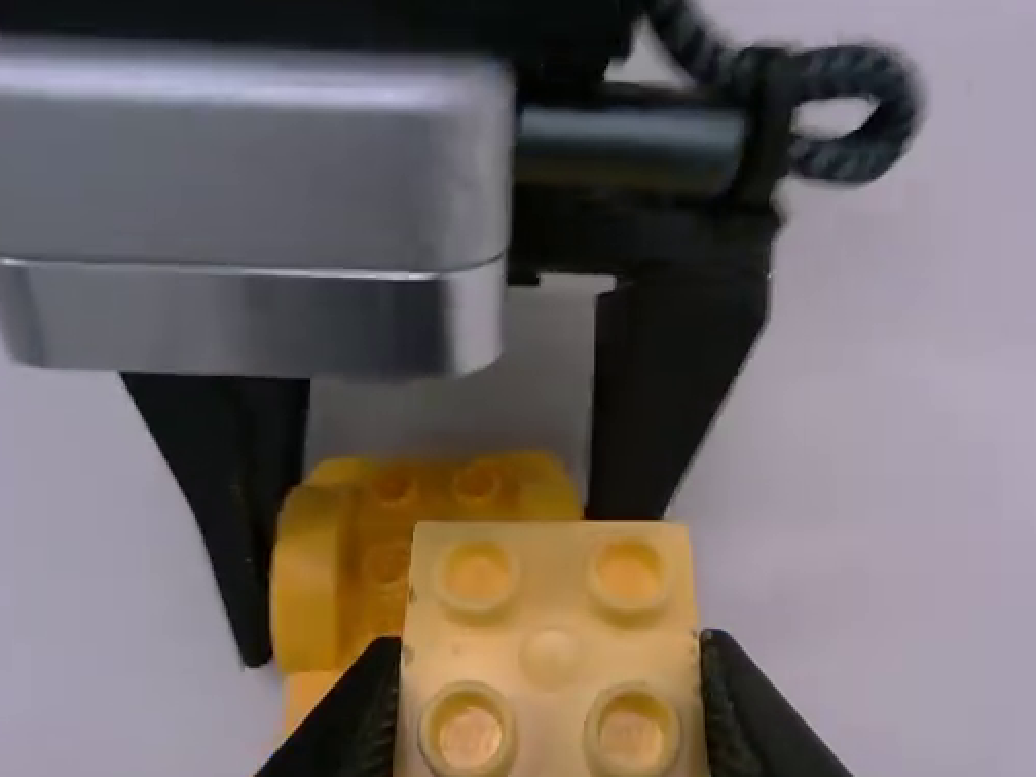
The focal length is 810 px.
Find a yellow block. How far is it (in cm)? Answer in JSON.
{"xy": [551, 724], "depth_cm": 8.2}
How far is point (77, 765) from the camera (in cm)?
15.0
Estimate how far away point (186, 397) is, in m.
0.128
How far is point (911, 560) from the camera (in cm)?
18.4
